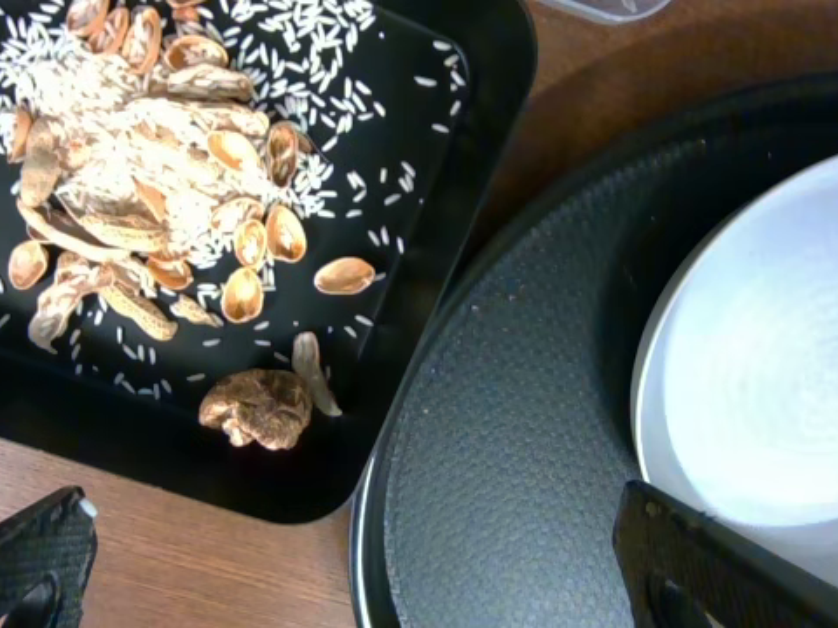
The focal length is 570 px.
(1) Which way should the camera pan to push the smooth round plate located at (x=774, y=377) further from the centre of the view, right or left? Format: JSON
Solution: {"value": "left"}
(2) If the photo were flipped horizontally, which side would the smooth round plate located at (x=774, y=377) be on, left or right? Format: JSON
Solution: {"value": "left"}
